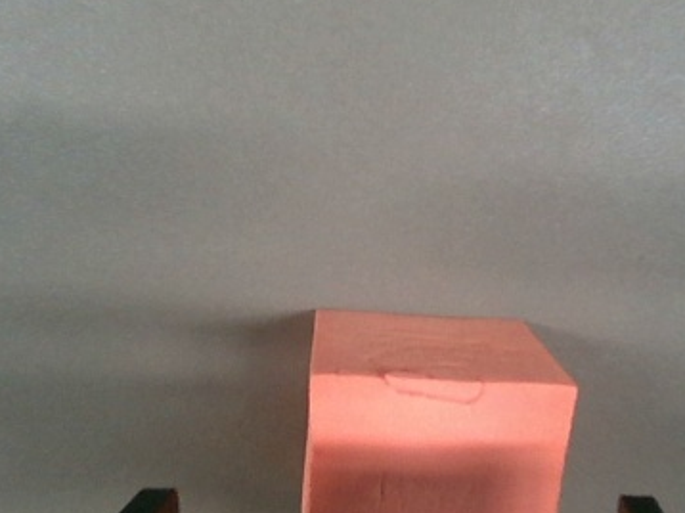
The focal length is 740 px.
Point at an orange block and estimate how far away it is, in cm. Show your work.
Pixel: (437, 416)
Edges: (306, 459), (560, 476)
Apparent span = √((560 - 306)² + (476 - 459)²) = 255 px
True span ≈ 5.8 cm
Distance from the camera = focal length · true span / apparent span = 740 · 5.8 / 255 = 16.8 cm
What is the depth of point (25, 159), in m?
0.199
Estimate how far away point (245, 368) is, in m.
0.216
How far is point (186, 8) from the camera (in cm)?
19.7
